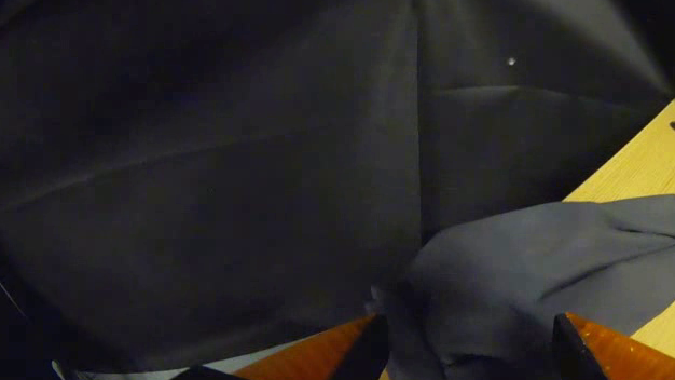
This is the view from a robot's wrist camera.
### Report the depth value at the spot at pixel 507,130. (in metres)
0.561 m

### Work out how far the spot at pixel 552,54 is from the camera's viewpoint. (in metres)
0.450 m

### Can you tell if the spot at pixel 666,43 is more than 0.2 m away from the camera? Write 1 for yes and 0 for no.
1

